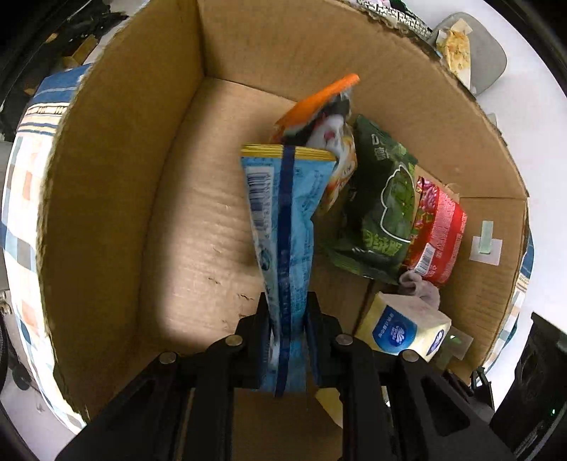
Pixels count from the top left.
What's the distance to the spot at (360, 179) from the camera position (cm)? Digits only. -> 15.5
Would the spot at (337, 275) be farther from the viewpoint than the spot at (361, 199)? True or false? -> true
Depth ordering question: the spot at (138, 181) in front of the spot at (161, 282) relative to the camera? True or false? -> true
Need depth of the spot at (123, 191) from the camera. Use cm. Digits only. -> 9.2
dist the spot at (161, 282) to the spot at (361, 199) (cm)? Digits only. -> 16.5
Using depth, how far is the spot at (337, 275) from the spot at (138, 181) (cm)? Digits only. -> 16.9
What depth would a depth sensor at the camera report for the spot at (400, 231) (cm)? Digits only. -> 14.2
What's the as-the-crow-flies distance from the spot at (123, 191) to the spot at (400, 231) (cm)? Digits only. -> 17.9
